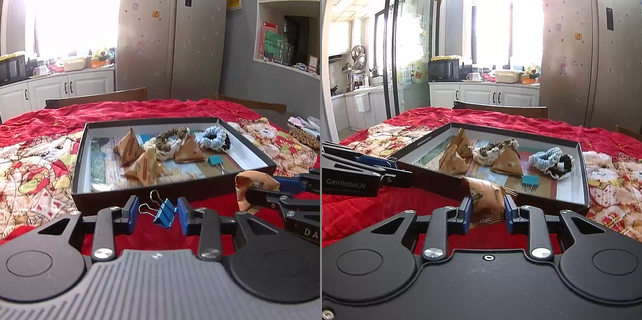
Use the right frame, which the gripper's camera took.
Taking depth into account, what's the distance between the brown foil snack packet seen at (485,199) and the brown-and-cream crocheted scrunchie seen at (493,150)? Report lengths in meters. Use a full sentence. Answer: The distance from the brown foil snack packet seen at (485,199) to the brown-and-cream crocheted scrunchie seen at (493,150) is 0.181 m.
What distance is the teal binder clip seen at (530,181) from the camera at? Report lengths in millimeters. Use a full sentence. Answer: The range from the camera to the teal binder clip seen at (530,181) is 282 mm.
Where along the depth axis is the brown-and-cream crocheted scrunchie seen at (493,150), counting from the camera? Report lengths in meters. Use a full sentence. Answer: The distance between the lens and the brown-and-cream crocheted scrunchie seen at (493,150) is 0.310 m.
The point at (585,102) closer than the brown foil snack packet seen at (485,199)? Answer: no
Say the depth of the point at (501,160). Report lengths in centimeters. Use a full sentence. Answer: Looking through the camera, the point at (501,160) is about 31.1 cm away.
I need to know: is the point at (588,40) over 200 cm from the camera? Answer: no
